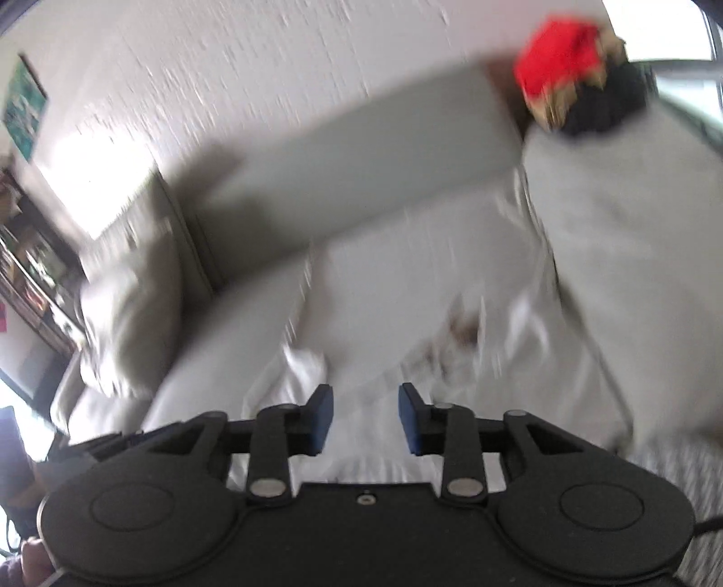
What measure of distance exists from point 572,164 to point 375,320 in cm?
37.1

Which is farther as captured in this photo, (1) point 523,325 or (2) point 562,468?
(1) point 523,325

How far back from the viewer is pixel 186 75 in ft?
2.139

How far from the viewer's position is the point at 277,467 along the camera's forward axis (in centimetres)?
6.3

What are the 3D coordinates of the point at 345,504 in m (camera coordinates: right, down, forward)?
(-0.004, 0.034, 0.053)

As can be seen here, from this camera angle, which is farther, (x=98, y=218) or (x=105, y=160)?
(x=98, y=218)

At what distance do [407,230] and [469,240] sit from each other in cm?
13.7

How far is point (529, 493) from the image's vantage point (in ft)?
0.170

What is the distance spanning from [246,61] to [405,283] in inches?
27.84

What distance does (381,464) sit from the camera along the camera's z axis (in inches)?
11.11

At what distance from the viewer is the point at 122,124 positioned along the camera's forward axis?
2.544ft

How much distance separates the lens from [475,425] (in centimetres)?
8.4

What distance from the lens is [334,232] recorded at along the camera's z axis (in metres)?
0.742

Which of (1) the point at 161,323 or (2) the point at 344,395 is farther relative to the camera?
(1) the point at 161,323

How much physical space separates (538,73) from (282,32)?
576 mm

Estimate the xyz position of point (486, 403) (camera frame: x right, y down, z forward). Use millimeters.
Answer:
(103, 79, 279)

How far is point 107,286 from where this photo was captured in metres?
0.873

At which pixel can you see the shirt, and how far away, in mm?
(406, 280), 488 mm
